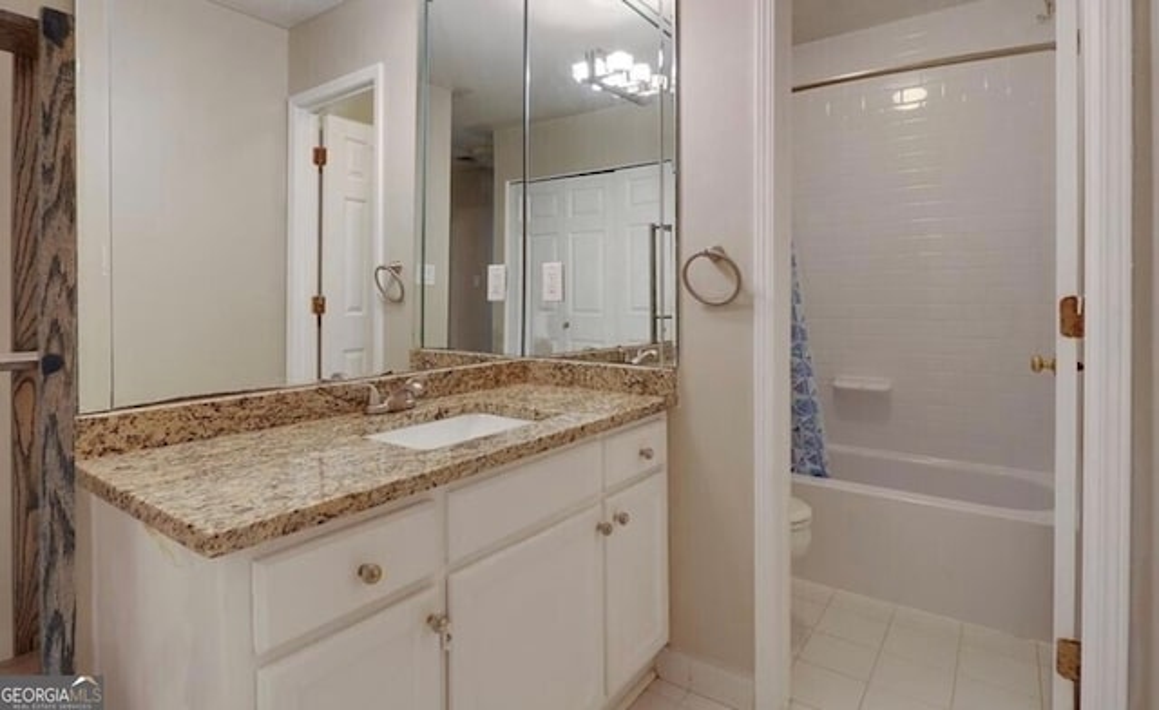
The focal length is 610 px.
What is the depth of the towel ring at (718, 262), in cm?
166.6
